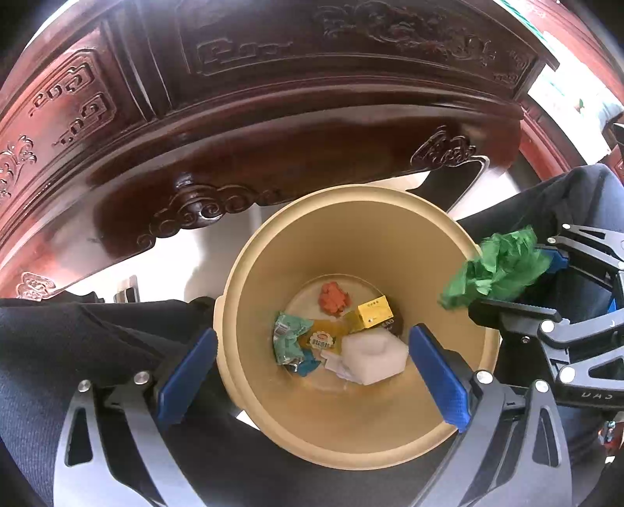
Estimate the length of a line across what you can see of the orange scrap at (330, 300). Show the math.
Real span ≈ 5.3 cm
Edges: (322, 309), (341, 290)
Span in the image = sqrt((341 - 322)^2 + (309 - 290)^2) = 27 px
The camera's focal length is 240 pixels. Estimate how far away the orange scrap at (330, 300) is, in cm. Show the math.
Distance from the camera = focal length * real span / span in the image = 240 * 5.3 / 27 = 47.1 cm
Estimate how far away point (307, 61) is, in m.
0.133
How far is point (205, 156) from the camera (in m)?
0.168
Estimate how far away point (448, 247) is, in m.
0.260
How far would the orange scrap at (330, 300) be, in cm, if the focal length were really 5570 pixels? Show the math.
Distance from the camera = focal length * real span / span in the image = 5570 * 5.3 / 27 = 1093.4 cm
